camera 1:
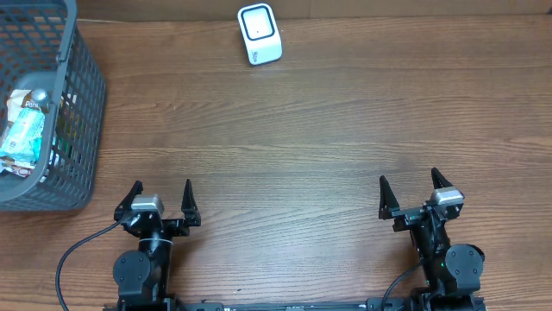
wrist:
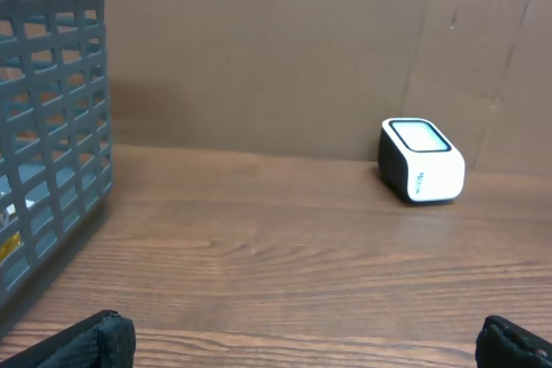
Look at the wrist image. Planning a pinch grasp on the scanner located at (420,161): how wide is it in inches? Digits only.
4.9

